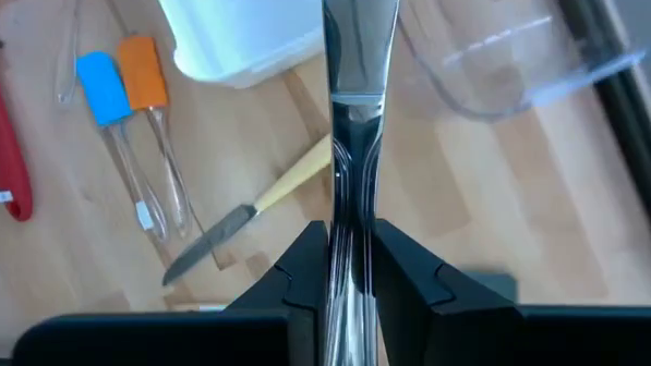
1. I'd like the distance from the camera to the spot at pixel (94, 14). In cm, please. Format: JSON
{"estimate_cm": 29.6}
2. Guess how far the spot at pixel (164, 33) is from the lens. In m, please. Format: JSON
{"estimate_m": 0.297}
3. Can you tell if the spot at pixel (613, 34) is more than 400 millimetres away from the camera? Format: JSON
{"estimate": false}
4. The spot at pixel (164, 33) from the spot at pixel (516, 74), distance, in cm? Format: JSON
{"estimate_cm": 30.1}
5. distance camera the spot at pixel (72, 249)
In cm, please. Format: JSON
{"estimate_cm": 30.9}
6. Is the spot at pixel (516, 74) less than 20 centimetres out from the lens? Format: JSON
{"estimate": false}
